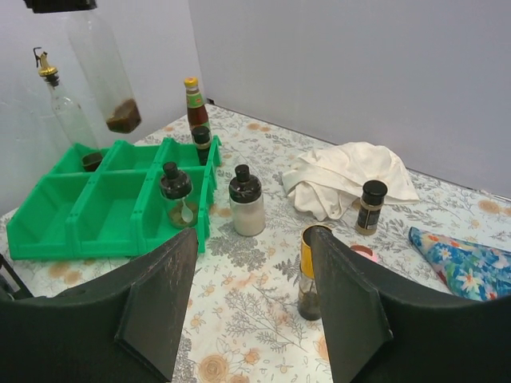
Prompt: Does the width of the black-capped jar at (375, 189) exceed 50 mm? Answer yes or no.
Response: No.

Prompt: I'd like the distance from the camera to the black-capped jar at (375, 189). [millimeters]
Response: Roughly 534 mm.

Prompt: Quick check: how far is the green tray at (107, 211) from the black-capped jar at (375, 189)? [millimeters]
Response: I get 544 mm.

